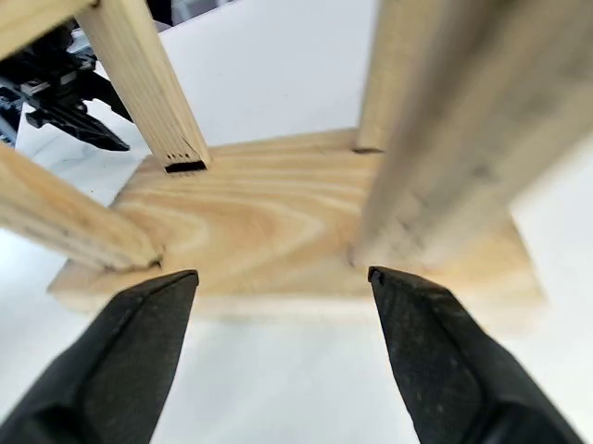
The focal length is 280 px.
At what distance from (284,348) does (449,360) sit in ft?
0.322

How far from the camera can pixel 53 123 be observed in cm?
28.6

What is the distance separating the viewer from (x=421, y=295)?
0.231 feet

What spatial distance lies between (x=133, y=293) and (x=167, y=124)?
18.7 cm

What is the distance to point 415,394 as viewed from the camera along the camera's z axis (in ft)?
0.230

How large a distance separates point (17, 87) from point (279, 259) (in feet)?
1.039

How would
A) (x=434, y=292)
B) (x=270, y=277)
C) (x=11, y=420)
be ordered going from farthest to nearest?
(x=270, y=277) → (x=434, y=292) → (x=11, y=420)

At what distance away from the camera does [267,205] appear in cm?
18.8

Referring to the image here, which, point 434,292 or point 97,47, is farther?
point 97,47

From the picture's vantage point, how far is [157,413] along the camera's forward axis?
7.4 centimetres

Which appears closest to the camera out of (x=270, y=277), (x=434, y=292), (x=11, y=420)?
(x=11, y=420)

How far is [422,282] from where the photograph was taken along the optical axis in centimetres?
7.8

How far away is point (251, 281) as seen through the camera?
15.3 cm

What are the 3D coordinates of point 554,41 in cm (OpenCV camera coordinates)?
(5.4, -4.2, 5.6)

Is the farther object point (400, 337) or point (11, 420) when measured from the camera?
point (400, 337)

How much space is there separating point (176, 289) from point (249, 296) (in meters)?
0.066

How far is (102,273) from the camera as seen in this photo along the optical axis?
0.180 m

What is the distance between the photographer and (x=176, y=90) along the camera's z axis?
0.681 feet

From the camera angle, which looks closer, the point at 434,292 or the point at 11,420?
the point at 11,420

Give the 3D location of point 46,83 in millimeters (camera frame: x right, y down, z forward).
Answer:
(-237, -153, 265)

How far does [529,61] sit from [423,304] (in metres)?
0.059

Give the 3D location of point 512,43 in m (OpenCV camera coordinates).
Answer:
(0.048, -0.044, 0.060)

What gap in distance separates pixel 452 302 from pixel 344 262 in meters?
0.079
